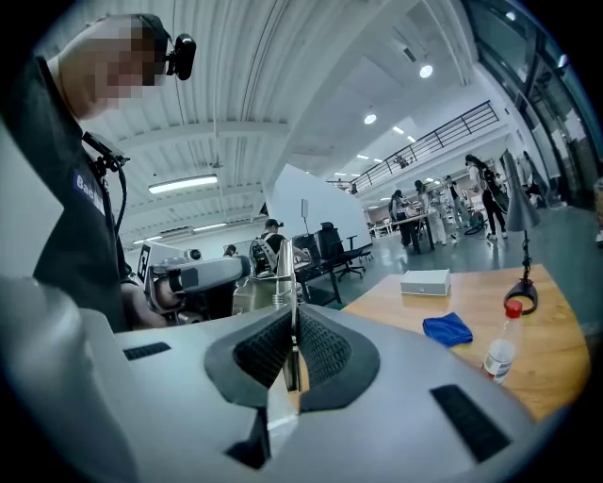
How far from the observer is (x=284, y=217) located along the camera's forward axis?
3.311 meters

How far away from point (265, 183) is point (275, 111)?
1728 mm

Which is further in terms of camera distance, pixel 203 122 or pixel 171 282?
pixel 203 122

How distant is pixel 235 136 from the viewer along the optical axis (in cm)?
153.2

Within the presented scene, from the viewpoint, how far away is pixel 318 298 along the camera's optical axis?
2.075m

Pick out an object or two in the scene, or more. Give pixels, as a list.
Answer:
- utensil (284,284)

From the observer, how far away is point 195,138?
1.271m

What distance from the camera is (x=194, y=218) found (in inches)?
156.58

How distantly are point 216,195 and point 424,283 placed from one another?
3874 millimetres

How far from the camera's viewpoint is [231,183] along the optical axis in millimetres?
2952

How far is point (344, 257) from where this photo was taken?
2.672 m

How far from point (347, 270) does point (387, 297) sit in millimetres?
2193

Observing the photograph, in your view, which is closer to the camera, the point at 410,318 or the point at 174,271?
the point at 174,271

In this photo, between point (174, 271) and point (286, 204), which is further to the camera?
point (286, 204)

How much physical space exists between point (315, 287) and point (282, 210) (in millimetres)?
1872

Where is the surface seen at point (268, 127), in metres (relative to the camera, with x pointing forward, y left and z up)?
(1.648, 0.442, 1.530)

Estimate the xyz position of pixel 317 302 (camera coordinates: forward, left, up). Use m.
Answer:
(1.981, -0.249, -0.938)

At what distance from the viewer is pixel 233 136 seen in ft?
4.999
